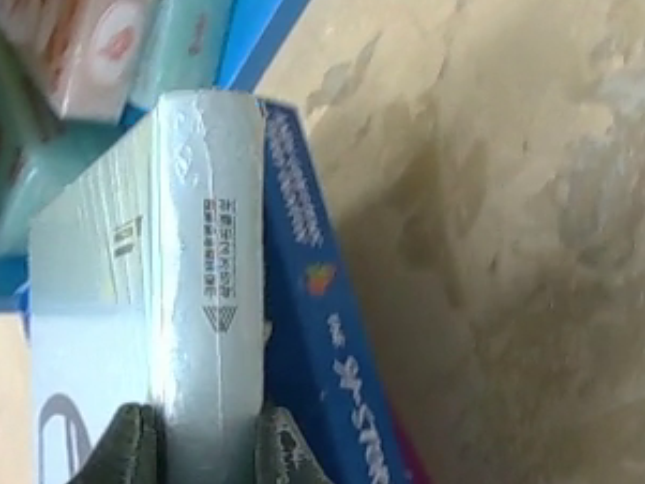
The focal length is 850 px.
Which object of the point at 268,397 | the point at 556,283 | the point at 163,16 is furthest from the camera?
the point at 163,16

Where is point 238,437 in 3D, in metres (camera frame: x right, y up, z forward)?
(-0.013, -0.030, 0.126)

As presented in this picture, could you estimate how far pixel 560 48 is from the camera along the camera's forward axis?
0.252 m

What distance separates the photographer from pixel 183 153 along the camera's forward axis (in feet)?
0.421

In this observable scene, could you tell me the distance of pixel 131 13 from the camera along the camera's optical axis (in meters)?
0.326

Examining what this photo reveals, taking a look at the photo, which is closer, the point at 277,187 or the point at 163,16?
the point at 277,187

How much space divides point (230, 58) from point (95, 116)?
0.198 feet

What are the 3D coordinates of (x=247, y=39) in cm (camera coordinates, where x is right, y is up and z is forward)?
(-3.0, 7.9, 34.0)

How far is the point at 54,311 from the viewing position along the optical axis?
0.753ft

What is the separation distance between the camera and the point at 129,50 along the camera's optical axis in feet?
1.098

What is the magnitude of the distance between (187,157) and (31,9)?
269 mm

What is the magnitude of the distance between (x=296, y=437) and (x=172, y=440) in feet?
0.061

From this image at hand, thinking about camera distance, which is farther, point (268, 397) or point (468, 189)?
point (468, 189)

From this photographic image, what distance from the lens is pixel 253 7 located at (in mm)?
336

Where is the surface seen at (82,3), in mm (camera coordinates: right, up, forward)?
(-91, 91, 321)

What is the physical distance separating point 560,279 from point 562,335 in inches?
0.62

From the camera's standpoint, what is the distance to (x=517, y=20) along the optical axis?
0.862 ft

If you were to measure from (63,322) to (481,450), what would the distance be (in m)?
0.135

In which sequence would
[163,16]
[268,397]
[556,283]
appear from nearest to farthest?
[268,397]
[556,283]
[163,16]

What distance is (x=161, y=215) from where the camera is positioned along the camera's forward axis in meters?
0.129

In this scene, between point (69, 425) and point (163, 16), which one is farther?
point (163, 16)

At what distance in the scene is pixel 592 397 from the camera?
24.0cm

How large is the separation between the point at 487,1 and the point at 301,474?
201 mm
